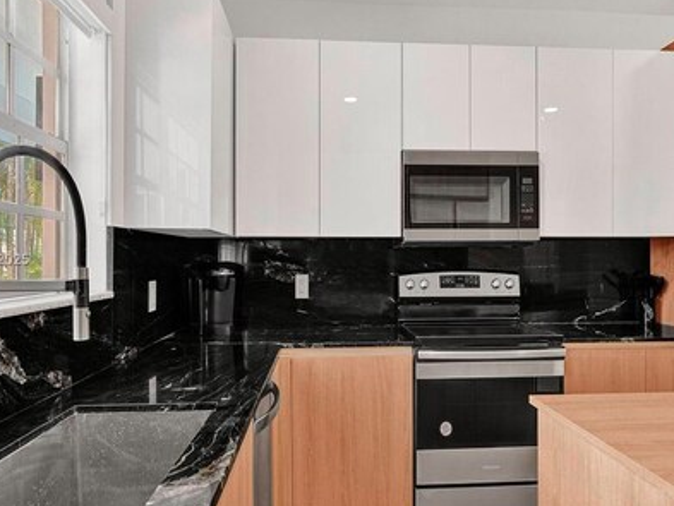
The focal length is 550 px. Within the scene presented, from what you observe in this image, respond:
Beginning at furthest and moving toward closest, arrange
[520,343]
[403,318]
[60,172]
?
[403,318] → [520,343] → [60,172]

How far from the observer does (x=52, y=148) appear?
1.85 meters

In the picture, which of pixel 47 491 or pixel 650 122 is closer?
pixel 47 491

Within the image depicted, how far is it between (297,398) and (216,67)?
4.57 ft

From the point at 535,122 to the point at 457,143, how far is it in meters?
0.40

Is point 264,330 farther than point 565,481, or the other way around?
point 264,330

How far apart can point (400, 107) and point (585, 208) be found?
104 centimetres

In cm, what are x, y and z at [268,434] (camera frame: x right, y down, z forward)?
(-25, 68, 206)

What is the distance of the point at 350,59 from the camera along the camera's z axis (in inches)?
102

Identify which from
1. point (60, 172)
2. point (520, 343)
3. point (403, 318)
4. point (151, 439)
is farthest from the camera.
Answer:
point (403, 318)

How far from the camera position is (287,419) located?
2.31 m

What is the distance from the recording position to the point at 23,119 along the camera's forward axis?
1.68 m

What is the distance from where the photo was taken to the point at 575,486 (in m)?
1.37

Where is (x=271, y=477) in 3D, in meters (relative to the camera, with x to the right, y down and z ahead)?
(-0.25, 0.85, 2.10)

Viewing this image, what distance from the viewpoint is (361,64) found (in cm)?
261

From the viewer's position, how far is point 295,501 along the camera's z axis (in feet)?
7.62

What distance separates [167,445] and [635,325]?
2528 millimetres

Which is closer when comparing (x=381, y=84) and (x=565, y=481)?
(x=565, y=481)

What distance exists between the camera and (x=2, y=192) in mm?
1566

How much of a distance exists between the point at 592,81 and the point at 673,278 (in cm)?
110

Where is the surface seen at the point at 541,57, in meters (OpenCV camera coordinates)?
(0.99, -0.95, 2.65)

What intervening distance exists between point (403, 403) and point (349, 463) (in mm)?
344

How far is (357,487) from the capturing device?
233 cm
